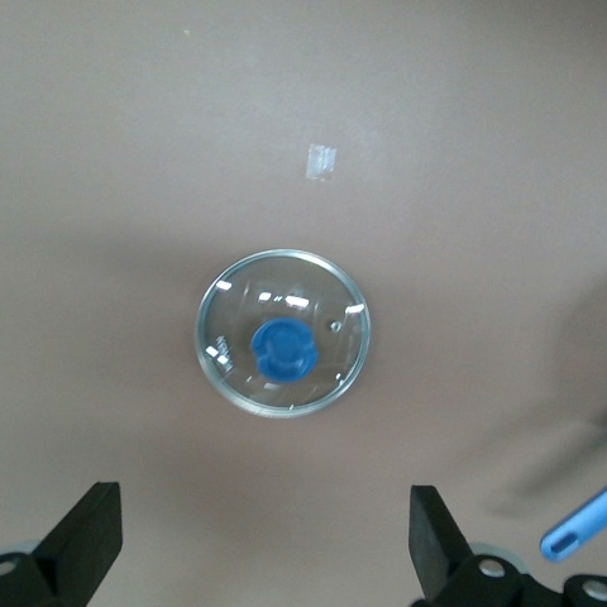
<question>What's the camera's distance to the lid at (285, 319)? Give it in cm.</question>
<answer>about 44.3 centimetres</answer>
<question>Tell me the gap between the fingertips and the blue knob at (285, 348). Give it in cm.</question>
<answer>about 27.6 centimetres</answer>
<question>On the wrist camera, does the arm need to shift up or down to be pointed dead at the lid at (285, 319)?</question>
<answer>up</answer>
